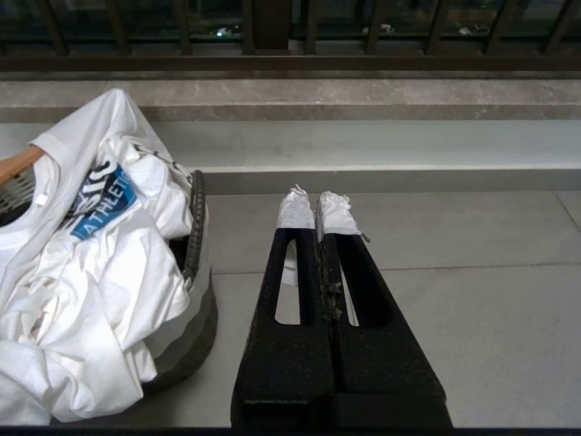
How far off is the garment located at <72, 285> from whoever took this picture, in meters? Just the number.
0.431
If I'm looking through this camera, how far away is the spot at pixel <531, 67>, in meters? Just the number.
0.827
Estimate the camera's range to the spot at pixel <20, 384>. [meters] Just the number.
0.352
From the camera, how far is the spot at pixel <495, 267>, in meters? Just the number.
0.876
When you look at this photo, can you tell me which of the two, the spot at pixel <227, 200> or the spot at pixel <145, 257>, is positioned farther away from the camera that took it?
spot at pixel <227, 200>
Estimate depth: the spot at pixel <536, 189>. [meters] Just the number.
1.023
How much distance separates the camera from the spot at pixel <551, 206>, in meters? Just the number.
0.998
